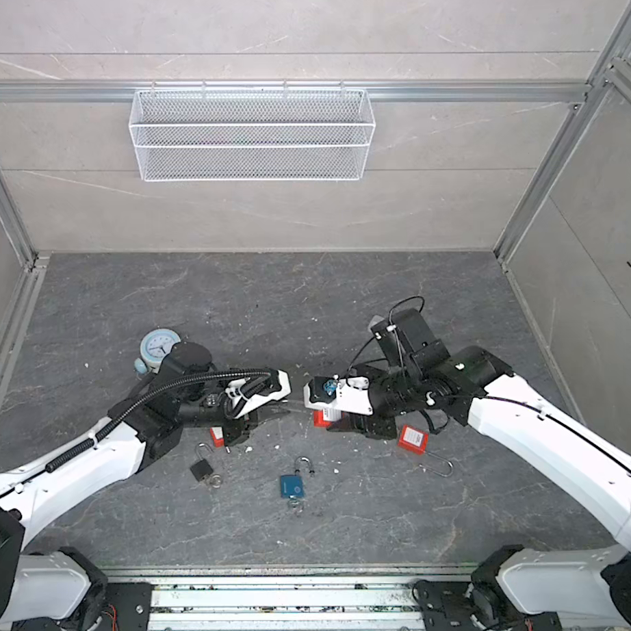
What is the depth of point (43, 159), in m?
1.064
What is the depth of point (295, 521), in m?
0.838
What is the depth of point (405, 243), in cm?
126.1
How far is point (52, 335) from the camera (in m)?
1.083
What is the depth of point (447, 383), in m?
0.559
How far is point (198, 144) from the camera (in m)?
0.957
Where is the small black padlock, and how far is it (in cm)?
(202, 469), 89.3 cm
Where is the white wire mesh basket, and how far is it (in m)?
(204, 133), 0.919 m
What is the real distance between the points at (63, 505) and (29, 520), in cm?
5.7
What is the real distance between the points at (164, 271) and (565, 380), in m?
0.923
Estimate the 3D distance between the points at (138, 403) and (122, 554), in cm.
32.8
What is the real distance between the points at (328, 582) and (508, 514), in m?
0.332
